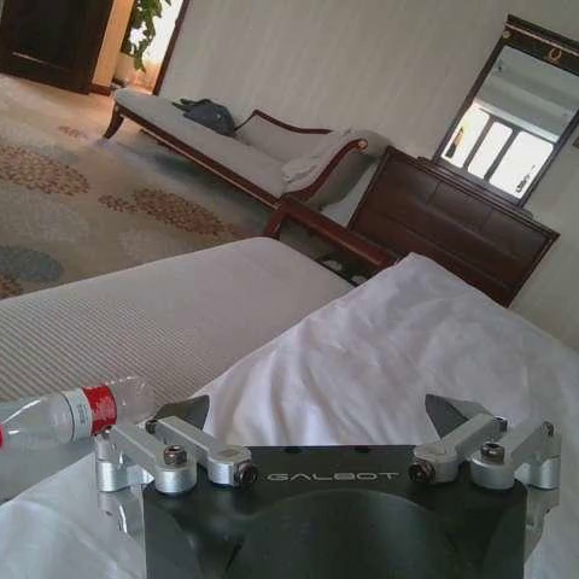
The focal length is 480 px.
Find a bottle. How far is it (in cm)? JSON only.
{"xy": [71, 415], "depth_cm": 57.8}
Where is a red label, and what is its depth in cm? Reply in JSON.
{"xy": [101, 401], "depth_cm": 60.6}
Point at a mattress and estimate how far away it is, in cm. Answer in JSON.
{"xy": [174, 320], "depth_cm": 96.9}
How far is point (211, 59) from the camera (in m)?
3.87
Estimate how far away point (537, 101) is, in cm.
307.4
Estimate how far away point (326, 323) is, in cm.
90.8
